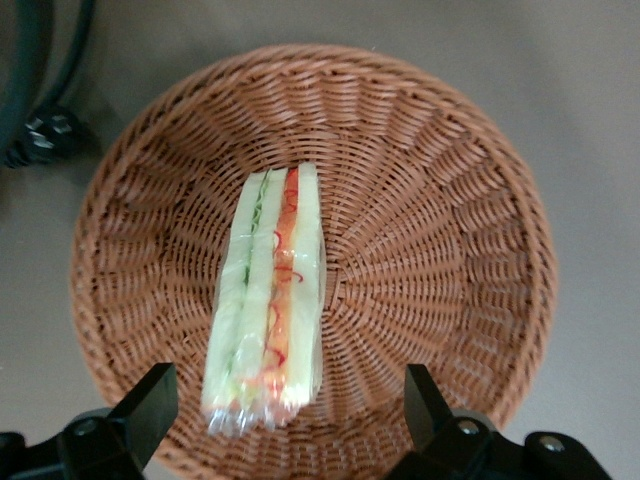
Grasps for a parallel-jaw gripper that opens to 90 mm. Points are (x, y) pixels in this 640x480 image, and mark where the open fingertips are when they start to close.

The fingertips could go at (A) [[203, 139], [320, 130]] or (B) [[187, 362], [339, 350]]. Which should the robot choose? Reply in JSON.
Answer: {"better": "B", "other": "misses"}

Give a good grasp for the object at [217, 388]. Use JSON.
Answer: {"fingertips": [[176, 329], [348, 353]]}

